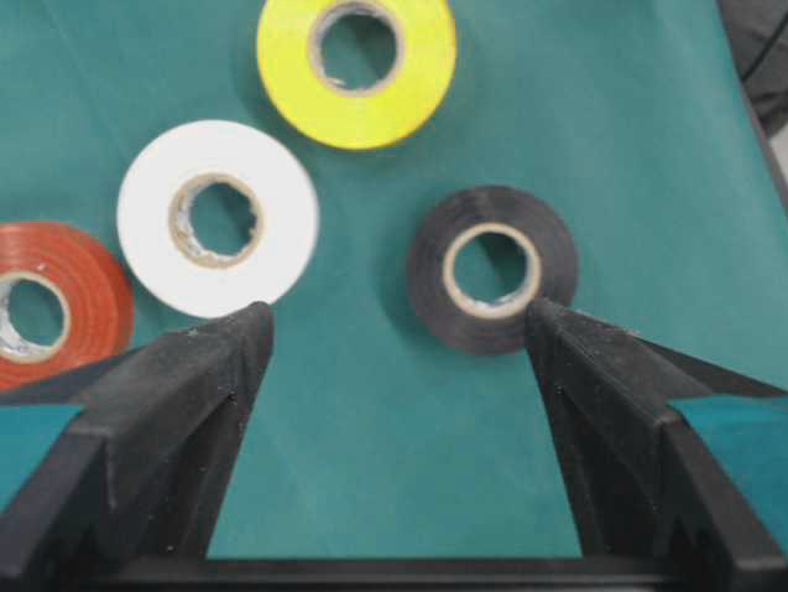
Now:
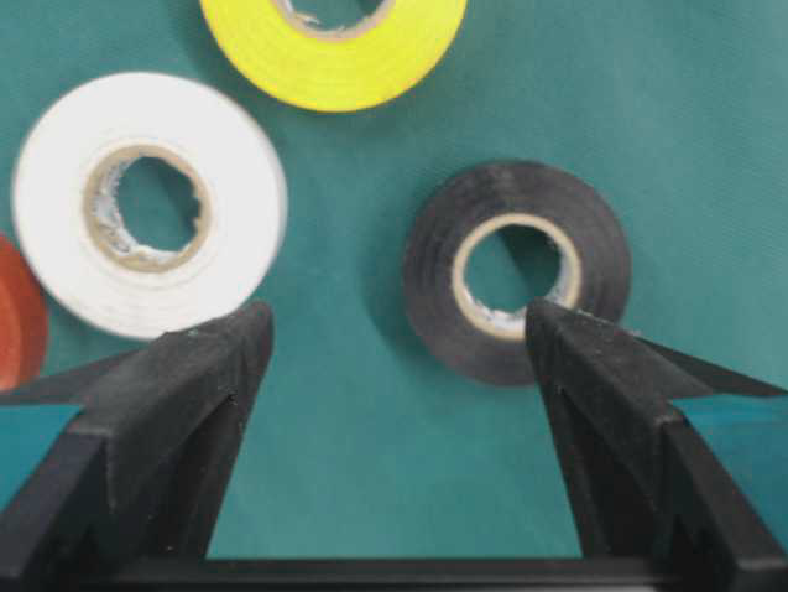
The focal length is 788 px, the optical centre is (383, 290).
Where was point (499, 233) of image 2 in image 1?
[478, 238]
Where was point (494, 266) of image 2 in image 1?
[475, 263]
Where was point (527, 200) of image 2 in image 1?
[499, 213]
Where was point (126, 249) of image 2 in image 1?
[198, 251]
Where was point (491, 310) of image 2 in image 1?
[474, 296]
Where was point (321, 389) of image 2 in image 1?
[343, 364]
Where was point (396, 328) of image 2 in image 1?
[401, 316]
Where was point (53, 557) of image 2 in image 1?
on the gripper
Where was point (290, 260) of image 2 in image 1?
[320, 263]
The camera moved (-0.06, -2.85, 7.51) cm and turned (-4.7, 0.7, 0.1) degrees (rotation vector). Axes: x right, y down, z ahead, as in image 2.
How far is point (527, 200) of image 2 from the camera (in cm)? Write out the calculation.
In image 1: (499, 213)
Lens distortion: small
Without the rotation = (499, 213) rotated by (4.7, -0.7, -0.1) degrees = (490, 147)
Disparity in y = 147 − 200 = -53 px
Pixels from centre = 147 − 290 = -143 px
Depth = (focal length × move down − pixels from centre × move ahead) ÷ disparity = (788 × (-2.85) − (-143) × 7.51) ÷ (-53) = (-2245.8 − (-1073.93)) ÷ (-53) = -1171.87 ÷ (-53) = 22.1 cm
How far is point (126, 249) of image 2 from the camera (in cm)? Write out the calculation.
In image 1: (198, 251)
Lens distortion: small
Without the rotation = (198, 251) rotated by (4.7, -0.7, -0.1) degrees = (186, 186)
Disparity in y = 186 − 249 = -63 px
Pixels from centre = 186 − 290 = -104 px
Depth = (focal length × move down − pixels from centre × move ahead) ÷ disparity = (788 × (-2.85) − (-104) × 7.51) ÷ (-63) = (-2245.8 − (-781.04)) ÷ (-63) = -1464.76 ÷ (-63) = 23.3 cm
